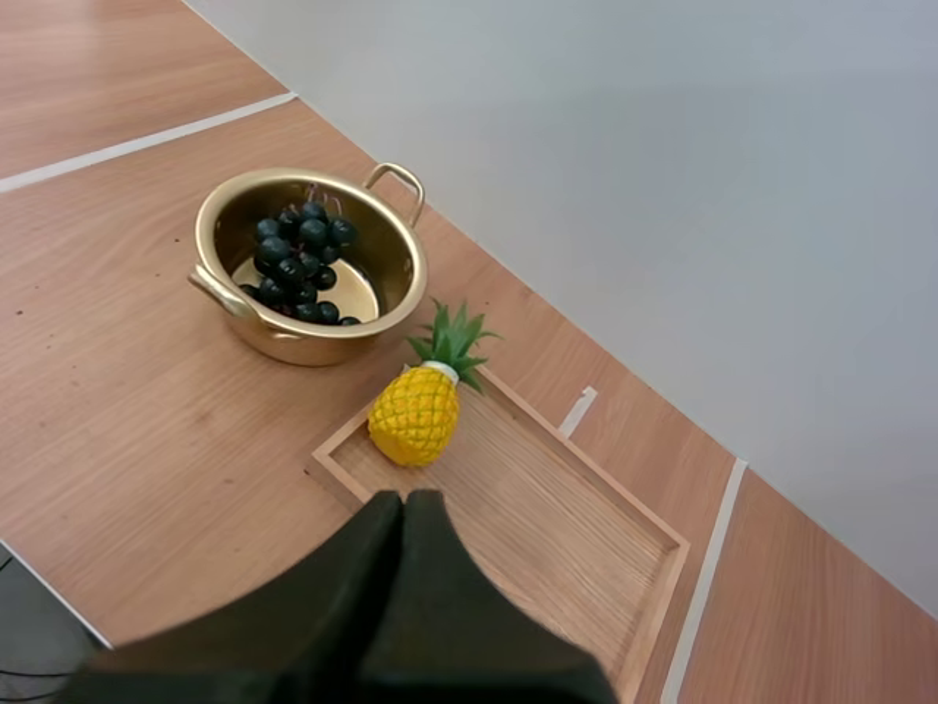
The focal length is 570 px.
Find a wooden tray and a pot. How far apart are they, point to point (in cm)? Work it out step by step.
Wooden tray: at (572, 544), depth ≈ 42.7 cm
Pot: at (309, 342), depth ≈ 39.2 cm
Offset across the image ≈ 24.1 cm
Depth offset = 42.7 - 39.2 = 3.5 cm
Straight-line distance = sqrt(offset across the image^2 + depth offset^2) = sqrt(24.1^2 + 3.5^2) = 24.4 cm
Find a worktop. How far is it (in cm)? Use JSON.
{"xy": [134, 398], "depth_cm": 37.1}
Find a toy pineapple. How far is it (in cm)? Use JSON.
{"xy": [414, 415], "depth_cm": 37.0}
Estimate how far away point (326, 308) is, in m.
0.428
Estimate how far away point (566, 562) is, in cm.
41.8
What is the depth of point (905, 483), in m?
0.491
